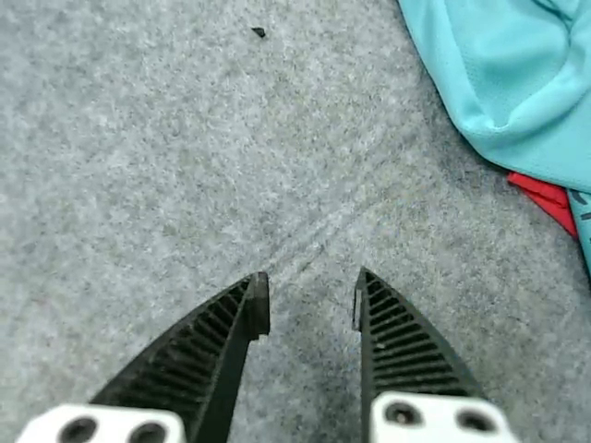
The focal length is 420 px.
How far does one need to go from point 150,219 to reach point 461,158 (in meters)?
0.118

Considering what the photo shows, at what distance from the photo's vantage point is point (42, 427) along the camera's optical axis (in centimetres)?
7.0

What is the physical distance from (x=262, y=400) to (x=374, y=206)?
7.8 centimetres

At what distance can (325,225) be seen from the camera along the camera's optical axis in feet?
0.502

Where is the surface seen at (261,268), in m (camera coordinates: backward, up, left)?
(-0.149, -0.019, 0.008)

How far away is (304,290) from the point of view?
0.487ft

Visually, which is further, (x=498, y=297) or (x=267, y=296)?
(x=498, y=297)

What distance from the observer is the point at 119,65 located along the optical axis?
6.34 inches

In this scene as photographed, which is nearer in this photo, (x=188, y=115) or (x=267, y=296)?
(x=267, y=296)

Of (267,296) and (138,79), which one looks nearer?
(267,296)

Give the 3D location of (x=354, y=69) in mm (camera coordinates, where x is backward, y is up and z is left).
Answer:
(-164, 57, -27)

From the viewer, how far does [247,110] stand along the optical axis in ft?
0.524

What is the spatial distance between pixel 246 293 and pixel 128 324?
2.07 inches

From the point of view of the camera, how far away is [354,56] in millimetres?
165

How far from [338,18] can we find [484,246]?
0.343ft

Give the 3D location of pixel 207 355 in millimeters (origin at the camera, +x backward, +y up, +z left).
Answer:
(-94, -31, 17)

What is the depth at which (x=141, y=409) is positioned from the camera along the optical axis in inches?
3.11

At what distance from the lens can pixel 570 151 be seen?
0.466 ft

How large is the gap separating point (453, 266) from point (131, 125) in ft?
0.424

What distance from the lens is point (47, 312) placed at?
0.144 metres
